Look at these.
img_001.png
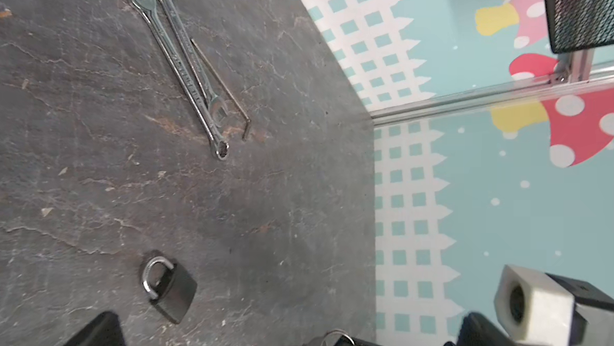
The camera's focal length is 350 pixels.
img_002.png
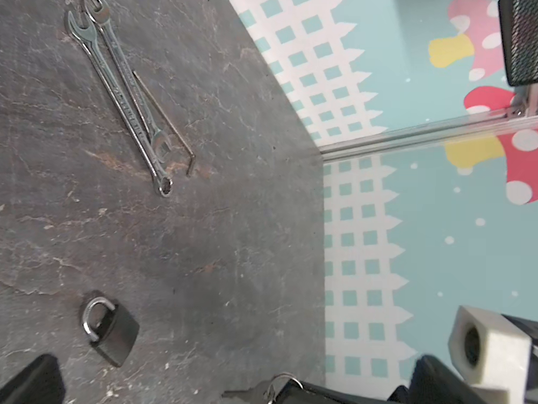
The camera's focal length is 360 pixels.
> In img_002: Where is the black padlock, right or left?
Left.
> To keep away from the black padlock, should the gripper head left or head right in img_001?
Right.
